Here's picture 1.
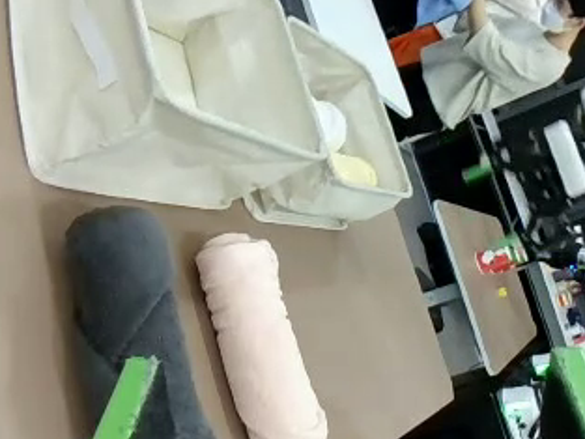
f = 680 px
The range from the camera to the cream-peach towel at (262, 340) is 60 cm.
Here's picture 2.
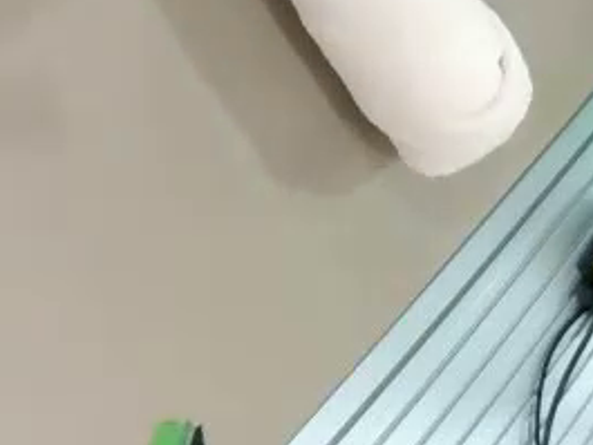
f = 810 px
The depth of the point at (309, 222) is 38 cm.
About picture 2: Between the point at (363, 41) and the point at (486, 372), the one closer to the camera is the point at (363, 41).
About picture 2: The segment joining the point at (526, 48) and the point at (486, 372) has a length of 28 cm.
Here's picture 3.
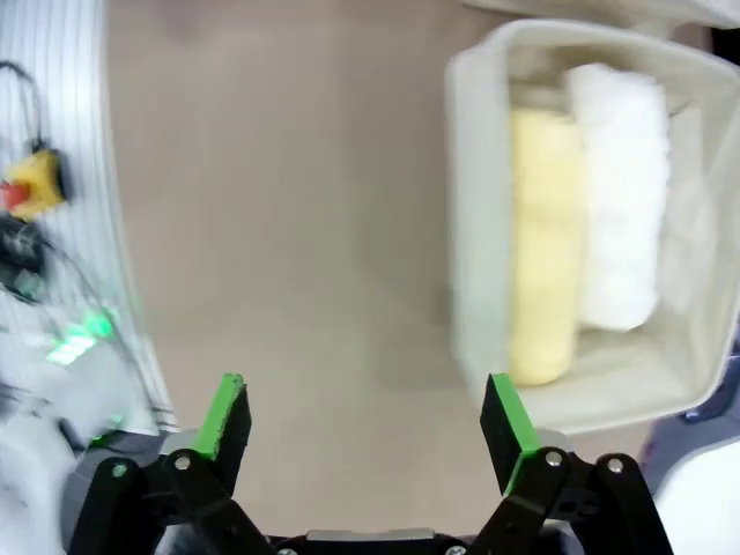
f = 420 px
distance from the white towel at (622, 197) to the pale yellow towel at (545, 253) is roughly 7 cm
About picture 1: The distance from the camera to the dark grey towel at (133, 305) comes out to 45 cm.
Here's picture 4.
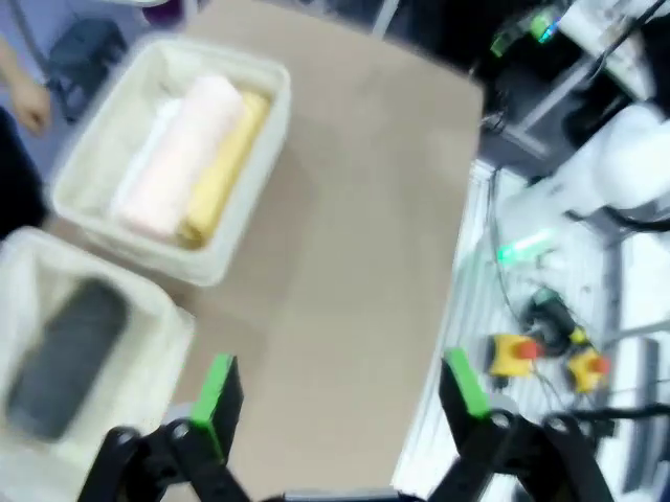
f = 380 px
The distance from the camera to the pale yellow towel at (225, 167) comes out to 45 cm.
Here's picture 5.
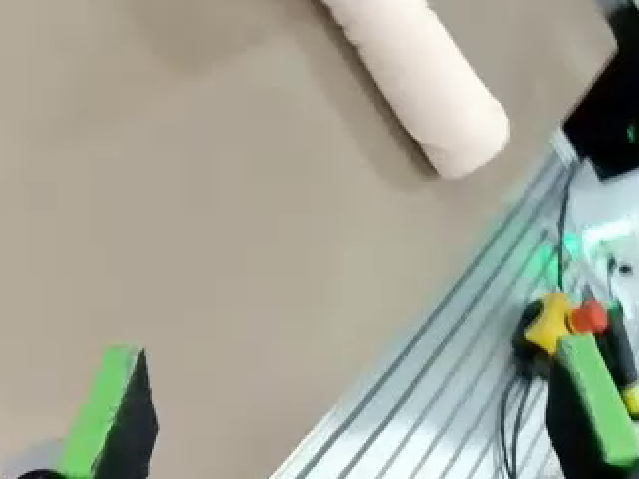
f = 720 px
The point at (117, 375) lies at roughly 13 cm from the camera.
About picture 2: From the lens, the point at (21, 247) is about 31 cm away.
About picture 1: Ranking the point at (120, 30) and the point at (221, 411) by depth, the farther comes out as the point at (221, 411).
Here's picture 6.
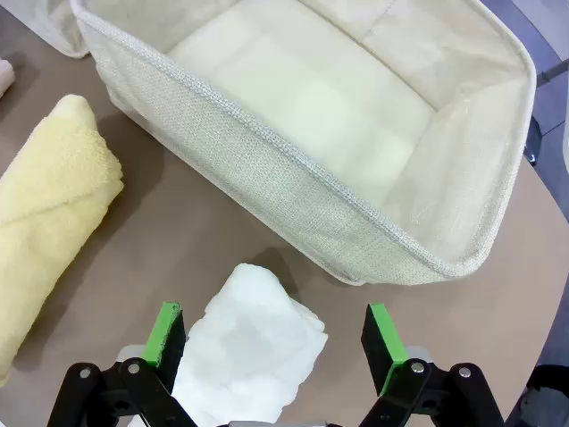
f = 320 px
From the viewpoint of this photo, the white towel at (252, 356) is 17 cm away.
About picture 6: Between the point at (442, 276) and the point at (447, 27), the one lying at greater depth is the point at (447, 27).
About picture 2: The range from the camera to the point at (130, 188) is 33 cm.
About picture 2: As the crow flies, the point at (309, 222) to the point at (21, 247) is 13 cm.
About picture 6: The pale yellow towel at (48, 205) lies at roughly 16 cm from the camera.
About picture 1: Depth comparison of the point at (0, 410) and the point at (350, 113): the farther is the point at (350, 113).
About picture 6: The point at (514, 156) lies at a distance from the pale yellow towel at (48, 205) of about 29 cm.
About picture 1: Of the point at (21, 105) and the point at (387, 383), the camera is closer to the point at (21, 105).
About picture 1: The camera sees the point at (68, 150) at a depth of 49 cm.
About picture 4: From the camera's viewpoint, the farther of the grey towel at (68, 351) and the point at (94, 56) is the point at (94, 56).
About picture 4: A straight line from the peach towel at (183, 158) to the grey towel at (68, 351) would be 27 cm long.
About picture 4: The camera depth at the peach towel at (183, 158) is 43 cm.
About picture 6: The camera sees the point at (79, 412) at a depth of 6 cm.
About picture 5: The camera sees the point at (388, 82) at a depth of 55 cm.
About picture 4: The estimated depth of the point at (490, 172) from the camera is 83 cm.
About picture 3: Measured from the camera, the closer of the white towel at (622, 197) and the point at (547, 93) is the white towel at (622, 197).
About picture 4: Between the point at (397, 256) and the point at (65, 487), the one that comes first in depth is the point at (65, 487).
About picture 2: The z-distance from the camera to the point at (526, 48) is 45 cm.
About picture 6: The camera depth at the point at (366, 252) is 17 cm.
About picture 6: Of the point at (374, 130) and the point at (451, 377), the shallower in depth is the point at (451, 377).
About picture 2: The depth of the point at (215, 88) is 35 cm.
